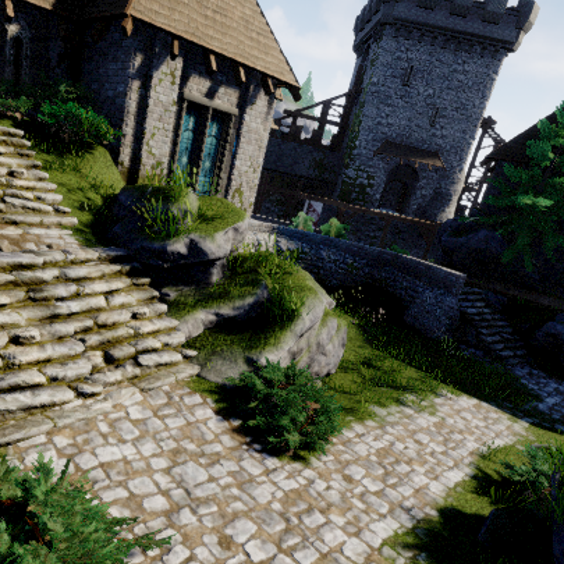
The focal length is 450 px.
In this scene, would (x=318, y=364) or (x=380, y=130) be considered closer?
(x=318, y=364)

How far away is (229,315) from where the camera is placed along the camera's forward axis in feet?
30.7

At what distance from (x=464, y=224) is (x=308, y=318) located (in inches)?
690

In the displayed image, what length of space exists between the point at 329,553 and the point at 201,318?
5093 mm

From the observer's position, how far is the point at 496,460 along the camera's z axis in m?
9.77

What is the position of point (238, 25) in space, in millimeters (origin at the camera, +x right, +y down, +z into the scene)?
(-1500, -8196, 14871)

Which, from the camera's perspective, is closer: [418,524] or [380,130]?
[418,524]

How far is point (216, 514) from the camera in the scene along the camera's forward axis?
5409mm

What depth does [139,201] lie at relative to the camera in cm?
1034

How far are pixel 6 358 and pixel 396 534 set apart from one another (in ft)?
19.8

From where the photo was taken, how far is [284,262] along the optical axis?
1145cm

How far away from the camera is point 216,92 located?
14759mm

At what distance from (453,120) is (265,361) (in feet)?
124

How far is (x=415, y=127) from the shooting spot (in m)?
40.3

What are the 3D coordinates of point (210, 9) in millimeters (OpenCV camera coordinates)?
(-2266, -8285, 14017)

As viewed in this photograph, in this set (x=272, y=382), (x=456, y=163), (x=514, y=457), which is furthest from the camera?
(x=456, y=163)

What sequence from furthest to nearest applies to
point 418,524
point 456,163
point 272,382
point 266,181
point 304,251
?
1. point 456,163
2. point 266,181
3. point 304,251
4. point 272,382
5. point 418,524

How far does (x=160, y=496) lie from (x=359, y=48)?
4831 cm

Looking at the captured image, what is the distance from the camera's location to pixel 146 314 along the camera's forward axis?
845cm

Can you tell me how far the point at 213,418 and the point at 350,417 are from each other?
3.44m

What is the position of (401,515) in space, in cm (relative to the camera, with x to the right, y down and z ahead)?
(174, 350, 673)

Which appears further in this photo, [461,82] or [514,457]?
[461,82]

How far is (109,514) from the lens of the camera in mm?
4775
